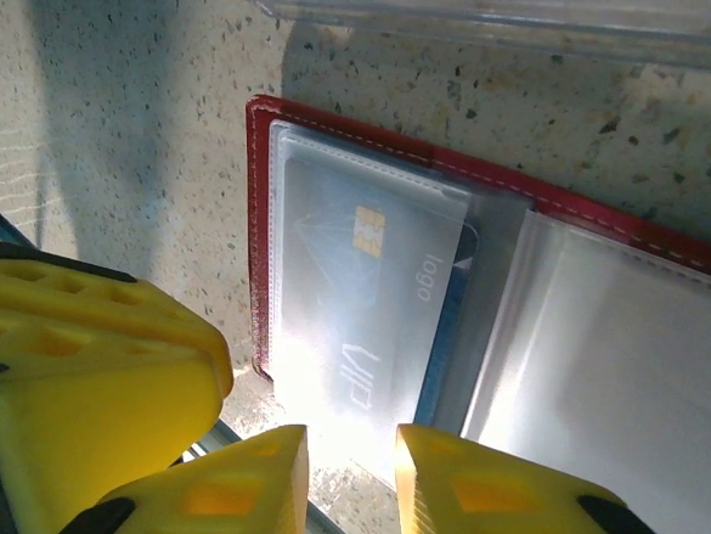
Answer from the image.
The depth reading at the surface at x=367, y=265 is 11.4 centimetres.
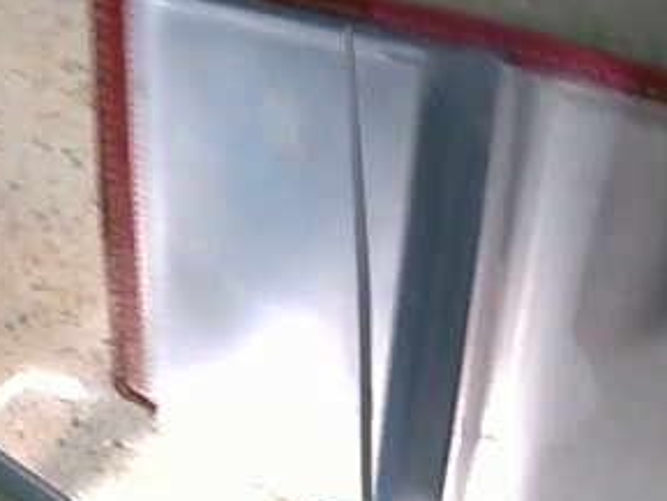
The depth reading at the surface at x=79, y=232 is 20.9 centimetres.
